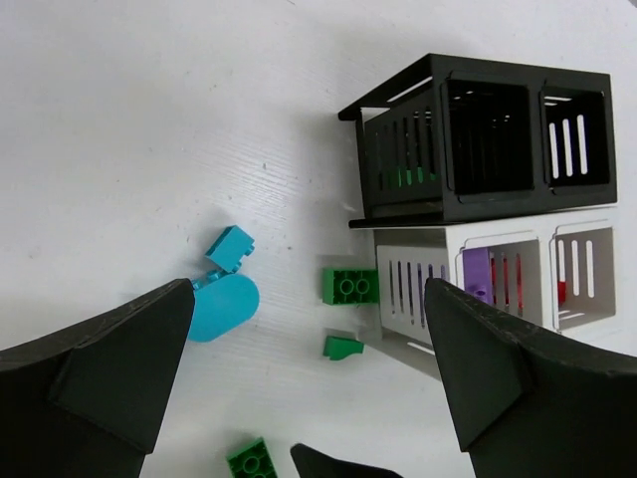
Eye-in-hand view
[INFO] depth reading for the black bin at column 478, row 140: 32.7 centimetres
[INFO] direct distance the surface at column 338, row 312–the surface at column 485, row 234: 15.5 centimetres
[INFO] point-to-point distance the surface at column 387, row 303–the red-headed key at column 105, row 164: not found
